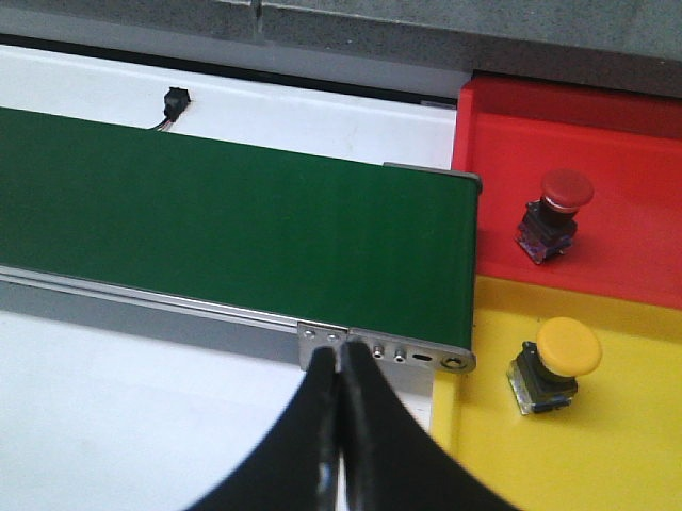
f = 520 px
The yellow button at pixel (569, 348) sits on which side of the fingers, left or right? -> Right
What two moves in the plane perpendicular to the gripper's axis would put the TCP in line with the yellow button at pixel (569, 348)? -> 0.134 metres right / 0.099 metres down
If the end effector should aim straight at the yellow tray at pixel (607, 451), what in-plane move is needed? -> 0.175 metres right / 0.183 metres down
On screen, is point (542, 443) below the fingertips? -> Yes
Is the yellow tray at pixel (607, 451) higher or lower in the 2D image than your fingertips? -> Lower
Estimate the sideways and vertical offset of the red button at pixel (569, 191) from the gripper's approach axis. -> 0.167 metres right / 0.030 metres down
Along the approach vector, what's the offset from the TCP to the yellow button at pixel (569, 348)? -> 0.177 metres
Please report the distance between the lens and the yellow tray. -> 0.352 metres
